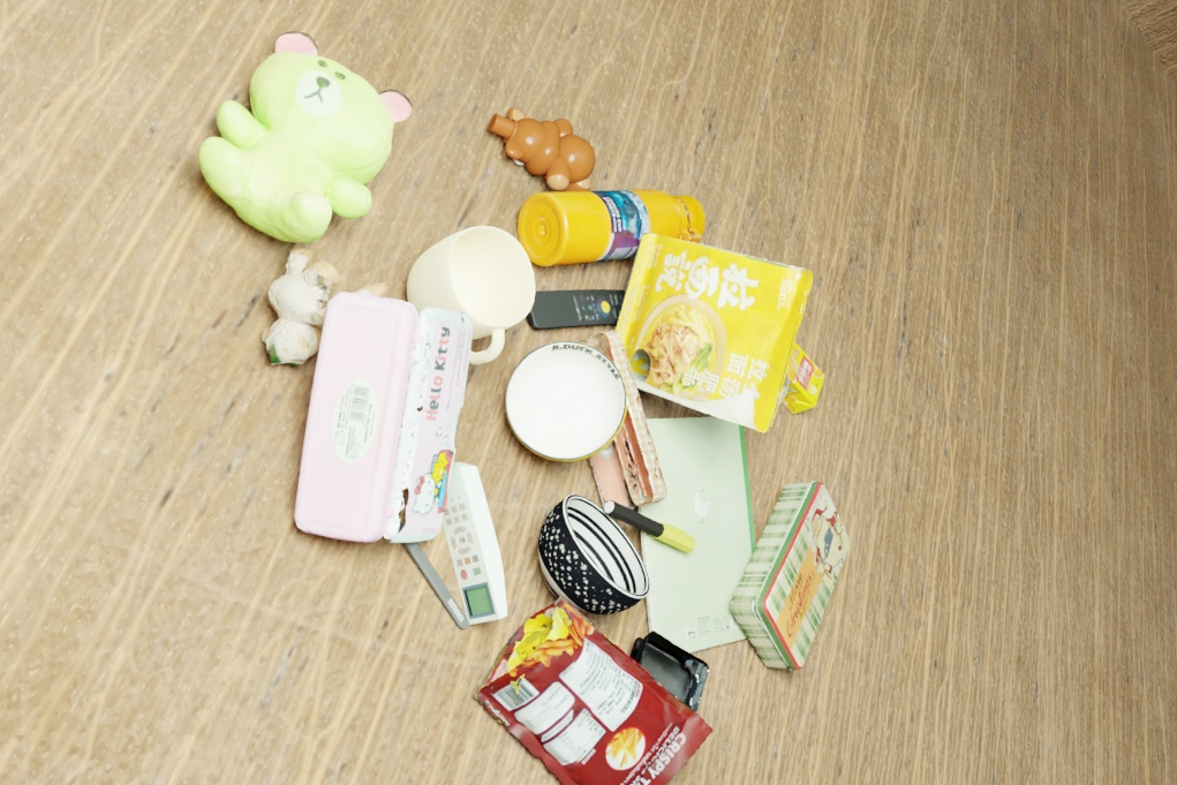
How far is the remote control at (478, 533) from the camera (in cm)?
94.9
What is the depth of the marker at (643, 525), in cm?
107.7
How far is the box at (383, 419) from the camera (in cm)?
87.1
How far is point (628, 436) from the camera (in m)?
1.064
